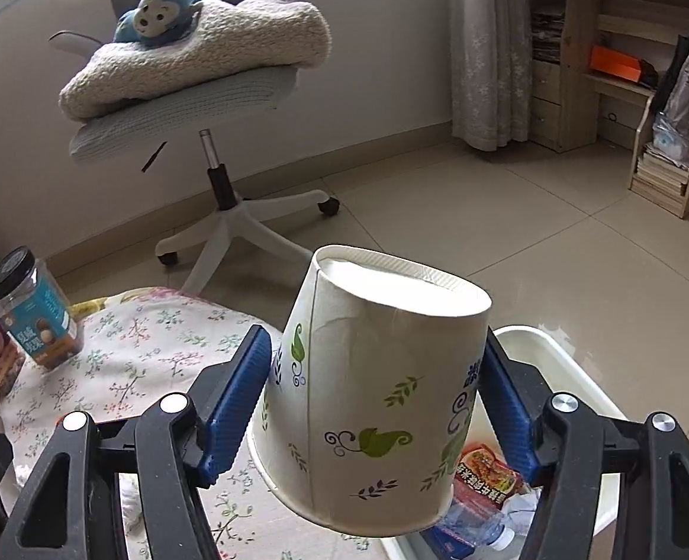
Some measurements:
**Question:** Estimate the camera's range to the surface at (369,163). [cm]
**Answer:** 136 cm

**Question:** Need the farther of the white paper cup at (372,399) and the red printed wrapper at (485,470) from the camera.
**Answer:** The red printed wrapper

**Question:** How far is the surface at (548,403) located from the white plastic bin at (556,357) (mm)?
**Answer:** 286 mm

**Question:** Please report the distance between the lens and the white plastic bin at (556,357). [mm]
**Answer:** 307 mm

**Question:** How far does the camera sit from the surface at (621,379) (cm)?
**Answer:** 51 cm

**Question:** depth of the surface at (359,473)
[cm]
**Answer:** 9 cm

